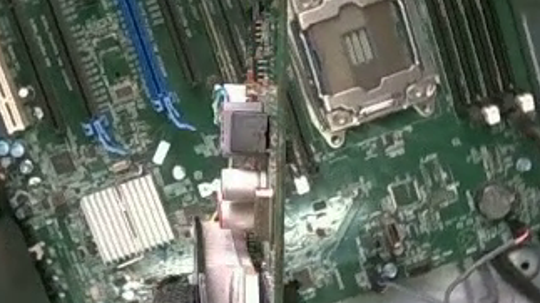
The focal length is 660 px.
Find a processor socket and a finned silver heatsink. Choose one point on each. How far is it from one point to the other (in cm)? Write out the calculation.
Processor socket: pixel (368, 47), depth ≈ 37.6 cm
Finned silver heatsink: pixel (127, 215), depth ≈ 38.0 cm
Offset in the image plane ≈ 16.8 cm
Depth offset = 38.0 - 37.6 = 0.4 cm
Distance = √(offset in the image plane² + depth offset²) = √(16.8² + 0.4²) = 16.8 cm
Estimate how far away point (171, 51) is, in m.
0.374
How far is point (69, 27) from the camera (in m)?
0.372
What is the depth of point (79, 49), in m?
0.373
